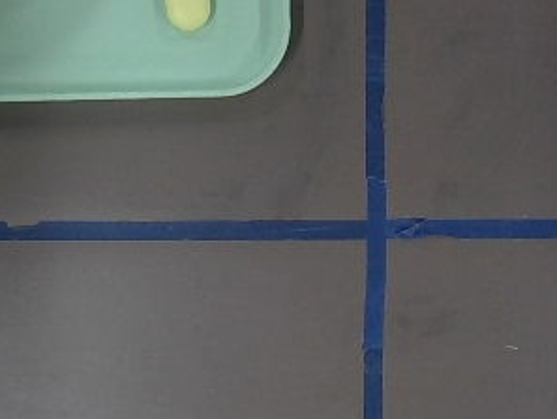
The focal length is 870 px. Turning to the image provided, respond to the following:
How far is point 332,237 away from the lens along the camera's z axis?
451 mm

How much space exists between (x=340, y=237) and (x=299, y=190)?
32mm

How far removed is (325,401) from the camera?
1.489 feet

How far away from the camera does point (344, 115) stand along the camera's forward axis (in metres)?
0.449

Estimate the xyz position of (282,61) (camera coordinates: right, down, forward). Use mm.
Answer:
(2, -75, 448)

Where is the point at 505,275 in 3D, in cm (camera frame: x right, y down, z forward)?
(11.8, 3.4, 45.5)

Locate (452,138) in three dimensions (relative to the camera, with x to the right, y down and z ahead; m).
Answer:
(0.089, -0.036, 0.452)

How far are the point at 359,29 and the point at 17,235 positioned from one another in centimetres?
20.3

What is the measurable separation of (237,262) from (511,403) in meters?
0.163

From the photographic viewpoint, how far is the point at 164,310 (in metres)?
0.449

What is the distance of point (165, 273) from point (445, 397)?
16.1cm

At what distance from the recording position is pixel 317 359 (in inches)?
17.83

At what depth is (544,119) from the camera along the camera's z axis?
1.486 feet

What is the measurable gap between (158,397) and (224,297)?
0.063 meters

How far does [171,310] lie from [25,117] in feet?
0.404

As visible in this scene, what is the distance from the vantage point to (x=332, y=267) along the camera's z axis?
452 mm

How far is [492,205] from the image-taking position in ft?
1.488

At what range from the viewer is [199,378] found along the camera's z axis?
45.1cm
